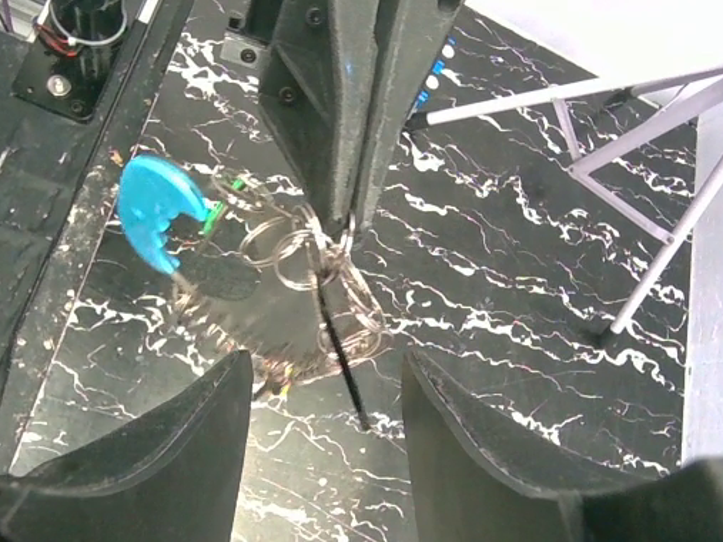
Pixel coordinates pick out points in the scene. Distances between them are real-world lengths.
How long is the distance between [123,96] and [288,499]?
0.411m

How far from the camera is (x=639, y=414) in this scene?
0.679 meters

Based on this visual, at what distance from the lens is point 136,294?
19.16 inches

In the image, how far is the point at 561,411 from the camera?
0.635 m

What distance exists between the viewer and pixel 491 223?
25.98 inches

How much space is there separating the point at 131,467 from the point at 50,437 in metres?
0.439

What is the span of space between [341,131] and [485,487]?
0.116 metres

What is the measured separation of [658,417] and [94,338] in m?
0.642

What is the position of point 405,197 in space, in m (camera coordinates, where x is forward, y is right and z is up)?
(0.622, 0.048, 0.080)

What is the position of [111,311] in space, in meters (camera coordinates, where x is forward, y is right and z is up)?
(0.475, -0.218, -0.035)

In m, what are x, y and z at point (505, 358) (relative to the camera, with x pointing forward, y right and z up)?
(0.623, 0.158, -0.097)

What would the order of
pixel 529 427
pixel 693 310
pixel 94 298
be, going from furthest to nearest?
pixel 693 310 → pixel 529 427 → pixel 94 298

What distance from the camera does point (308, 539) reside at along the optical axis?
0.493 metres

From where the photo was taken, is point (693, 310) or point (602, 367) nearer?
point (602, 367)

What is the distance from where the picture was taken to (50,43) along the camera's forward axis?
0.500m

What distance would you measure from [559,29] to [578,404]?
1.656 ft

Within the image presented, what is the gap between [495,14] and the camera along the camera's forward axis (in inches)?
29.33

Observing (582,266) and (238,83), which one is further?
(582,266)

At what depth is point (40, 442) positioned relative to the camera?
1.413 ft

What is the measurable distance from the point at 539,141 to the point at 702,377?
35.7 cm

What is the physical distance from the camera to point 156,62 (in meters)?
0.549

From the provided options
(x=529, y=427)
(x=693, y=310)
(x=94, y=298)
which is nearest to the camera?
(x=94, y=298)

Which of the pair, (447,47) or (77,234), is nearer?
(77,234)
